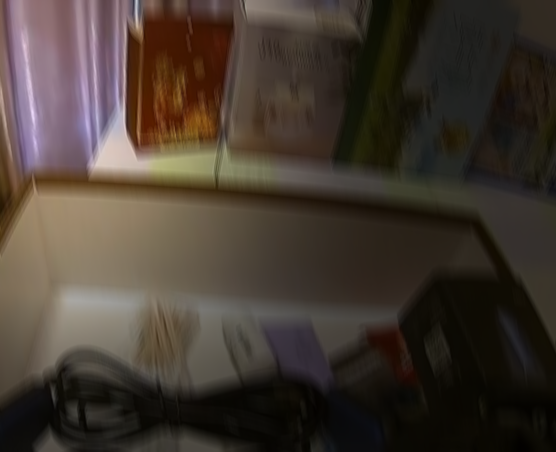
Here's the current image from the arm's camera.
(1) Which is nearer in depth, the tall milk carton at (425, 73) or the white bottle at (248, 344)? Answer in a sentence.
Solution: I'd say the white bottle.
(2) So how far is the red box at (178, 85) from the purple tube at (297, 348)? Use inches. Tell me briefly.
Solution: Approximately 13.0 in.
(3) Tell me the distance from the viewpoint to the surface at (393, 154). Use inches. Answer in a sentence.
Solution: It's about 23.0 in away.
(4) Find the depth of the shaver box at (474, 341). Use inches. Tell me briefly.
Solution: Depth: 7.8 in.
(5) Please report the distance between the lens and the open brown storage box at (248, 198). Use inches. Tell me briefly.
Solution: Looks like 12.1 in.
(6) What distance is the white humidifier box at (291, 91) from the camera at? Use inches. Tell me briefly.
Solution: Close to 20.2 in.
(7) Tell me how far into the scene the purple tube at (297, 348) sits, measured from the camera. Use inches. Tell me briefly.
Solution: Around 12.6 in.
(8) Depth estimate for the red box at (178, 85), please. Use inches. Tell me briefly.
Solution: Looks like 19.5 in.
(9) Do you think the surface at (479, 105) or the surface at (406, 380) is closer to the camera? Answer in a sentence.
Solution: It's the surface at (406, 380).
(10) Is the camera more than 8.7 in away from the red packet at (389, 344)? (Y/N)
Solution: Y.
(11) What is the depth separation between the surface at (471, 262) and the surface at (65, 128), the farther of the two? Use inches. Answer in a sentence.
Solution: The surface at (65, 128) sits 43.8 in further back.
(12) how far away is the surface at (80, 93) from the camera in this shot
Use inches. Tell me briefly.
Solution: 55.3 in from the camera.
